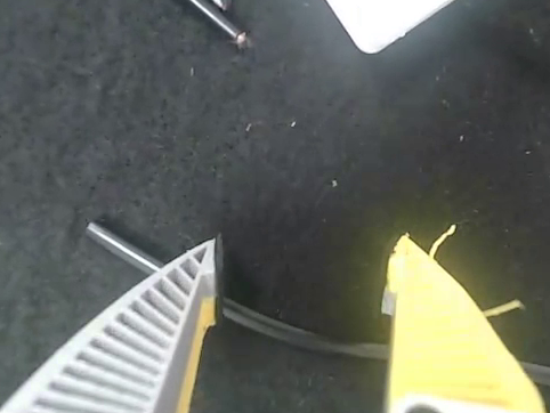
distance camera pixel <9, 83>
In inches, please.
4.5 in
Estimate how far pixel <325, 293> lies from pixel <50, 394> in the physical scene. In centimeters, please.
6.7 cm
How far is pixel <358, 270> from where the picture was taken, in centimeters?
12.8 cm
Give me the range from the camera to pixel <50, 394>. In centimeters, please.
7.9 cm
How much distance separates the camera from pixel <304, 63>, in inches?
4.7 in
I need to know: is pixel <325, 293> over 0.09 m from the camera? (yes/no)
yes
